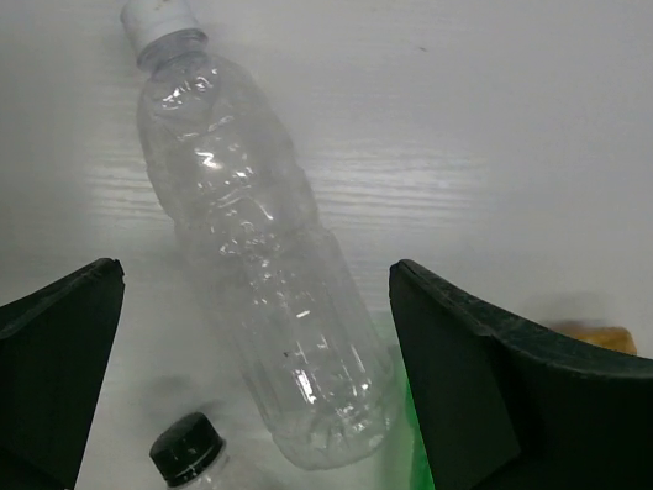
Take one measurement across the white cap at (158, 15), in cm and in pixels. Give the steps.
Actual size ≈ 3.1 cm
Endpoints: (126, 30), (187, 2)
Size in the image = sqrt((187 - 126)^2 + (30 - 2)^2) = 67 px
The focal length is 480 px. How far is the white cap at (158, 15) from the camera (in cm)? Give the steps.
Depth = focal length * actual size / size in the image = 480 * 3.1 / 67 = 22.2 cm
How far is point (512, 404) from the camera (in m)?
0.076
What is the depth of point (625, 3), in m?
0.271
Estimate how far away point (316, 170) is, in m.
0.253
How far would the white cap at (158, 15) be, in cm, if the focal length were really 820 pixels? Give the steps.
Depth = focal length * actual size / size in the image = 820 * 3.1 / 67 = 37.9 cm
